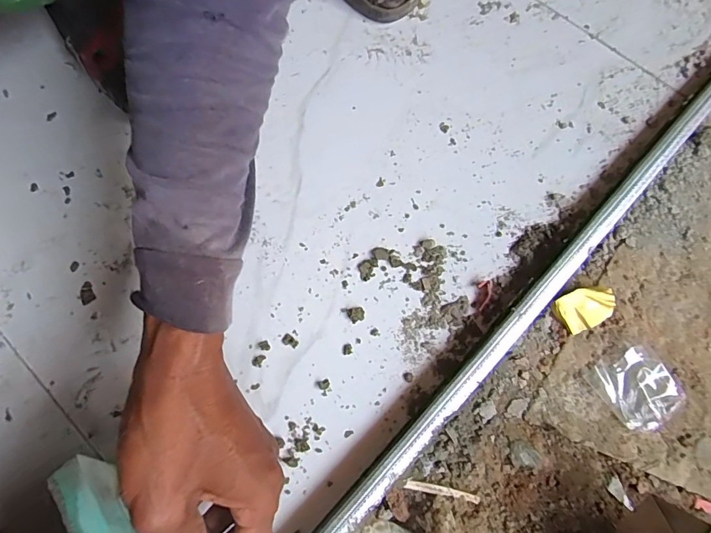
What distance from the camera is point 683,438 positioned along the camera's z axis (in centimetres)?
37.1

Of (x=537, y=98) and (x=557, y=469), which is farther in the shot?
(x=537, y=98)

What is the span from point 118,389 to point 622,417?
17.11 inches

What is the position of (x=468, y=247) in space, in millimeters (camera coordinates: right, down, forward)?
(99, -17, 371)

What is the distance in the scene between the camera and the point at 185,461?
8.18 inches

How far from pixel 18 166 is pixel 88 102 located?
91 mm

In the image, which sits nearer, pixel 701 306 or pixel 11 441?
pixel 11 441

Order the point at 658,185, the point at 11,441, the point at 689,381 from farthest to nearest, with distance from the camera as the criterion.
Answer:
the point at 658,185 > the point at 689,381 > the point at 11,441

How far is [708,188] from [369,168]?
1.159 ft

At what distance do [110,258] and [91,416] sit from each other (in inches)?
5.28

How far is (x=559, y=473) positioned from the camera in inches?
14.54

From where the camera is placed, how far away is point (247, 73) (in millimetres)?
229

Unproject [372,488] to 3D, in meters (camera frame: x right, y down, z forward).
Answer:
(0.012, 0.158, 0.299)

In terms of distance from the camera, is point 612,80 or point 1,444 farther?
point 612,80

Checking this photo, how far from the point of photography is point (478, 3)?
1.457 feet

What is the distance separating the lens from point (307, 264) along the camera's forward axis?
373 millimetres

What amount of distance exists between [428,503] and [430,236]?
0.228 metres

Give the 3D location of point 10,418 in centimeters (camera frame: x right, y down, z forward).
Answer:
(-27.9, 12.3, 34.1)

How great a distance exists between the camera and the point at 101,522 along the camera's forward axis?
234 millimetres

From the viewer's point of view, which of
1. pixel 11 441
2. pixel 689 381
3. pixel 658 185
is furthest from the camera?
pixel 658 185

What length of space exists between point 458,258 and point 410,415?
5.47 inches

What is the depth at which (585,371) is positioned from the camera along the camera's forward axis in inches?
15.45

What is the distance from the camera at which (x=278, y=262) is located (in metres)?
0.375
